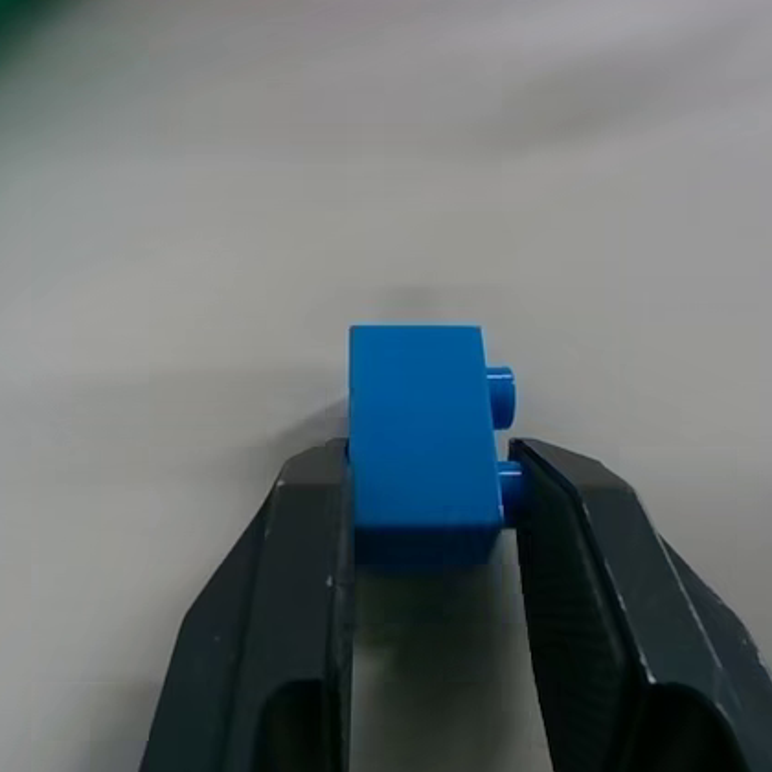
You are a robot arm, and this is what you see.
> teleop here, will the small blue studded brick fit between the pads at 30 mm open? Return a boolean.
True
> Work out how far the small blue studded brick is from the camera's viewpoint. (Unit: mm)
It's about 91 mm away.
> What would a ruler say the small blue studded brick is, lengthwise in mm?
It comes to about 34 mm.
